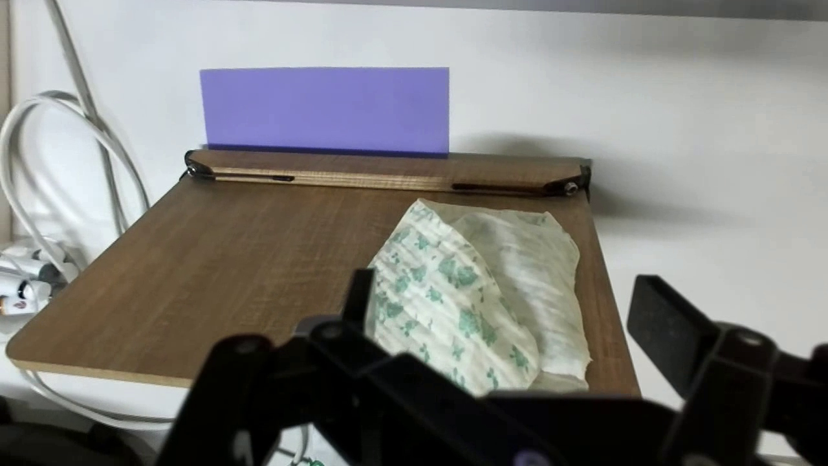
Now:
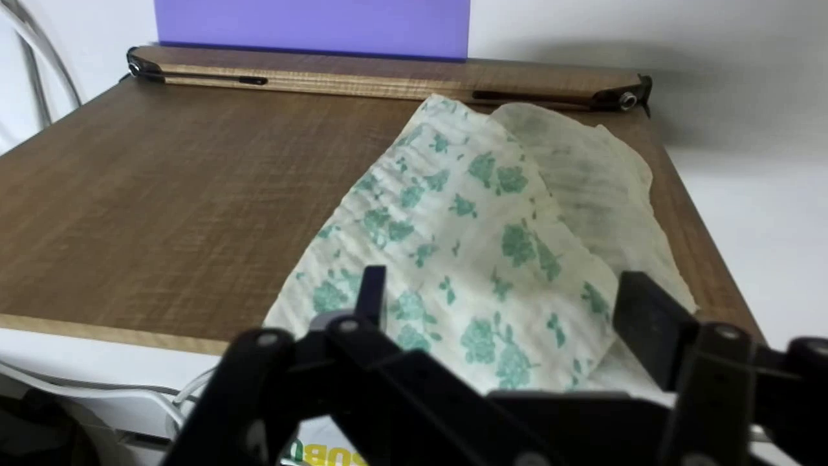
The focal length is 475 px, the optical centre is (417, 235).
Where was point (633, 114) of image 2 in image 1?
[576, 197]
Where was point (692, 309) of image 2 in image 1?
[587, 360]
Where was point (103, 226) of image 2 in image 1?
[189, 307]
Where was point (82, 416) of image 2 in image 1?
[137, 446]
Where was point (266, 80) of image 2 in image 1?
[294, 178]
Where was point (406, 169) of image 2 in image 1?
[398, 262]
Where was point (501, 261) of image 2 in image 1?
[458, 333]
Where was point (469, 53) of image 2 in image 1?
[450, 148]
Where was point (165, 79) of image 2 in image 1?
[215, 177]
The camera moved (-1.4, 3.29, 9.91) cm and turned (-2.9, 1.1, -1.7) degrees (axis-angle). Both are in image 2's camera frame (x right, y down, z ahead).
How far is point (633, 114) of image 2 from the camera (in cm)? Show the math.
In image 1: (576, 197)
Lens distortion: small
Without the rotation = (576, 197) rotated by (2.9, -1.1, 1.7) degrees = (568, 178)
Parallax in x = 568 - 633 = -65 px
Pixels from centre = 568 - 417 = 151 px
Depth = (focal length * move right - pixels from centre * move ahead) / parallax = (475 * (-1.4) - 151 * 9.91) / (-65) = (-665 - 1496.41) / (-65) = -2161.41 / (-65) = 33.3 cm
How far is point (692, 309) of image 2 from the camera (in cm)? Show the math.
In image 1: (587, 360)
Lens distortion: small
Without the rotation = (587, 360) rotated by (2.9, -1.1, 1.7) degrees = (571, 339)
Parallax in x = 571 - 692 = -121 px
Pixels from centre = 571 - 417 = 154 px
Depth = (focal length * move right - pixels from centre * move ahead) / parallax = (475 * (-1.4) - 154 * 9.91) / (-121) = (-665 - 1526.14) / (-121) = -2191.14 / (-121) = 18.1 cm
